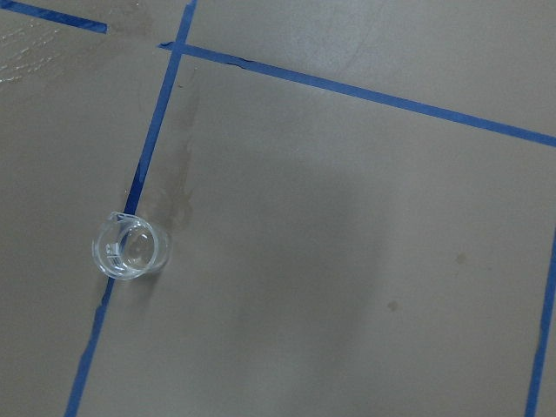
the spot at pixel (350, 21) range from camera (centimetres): 40
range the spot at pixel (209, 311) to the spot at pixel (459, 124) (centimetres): 30
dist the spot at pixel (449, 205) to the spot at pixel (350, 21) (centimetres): 21
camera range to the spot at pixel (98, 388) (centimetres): 35
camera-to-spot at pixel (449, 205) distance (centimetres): 39
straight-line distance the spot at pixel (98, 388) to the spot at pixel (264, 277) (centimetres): 17
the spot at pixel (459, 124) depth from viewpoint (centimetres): 40
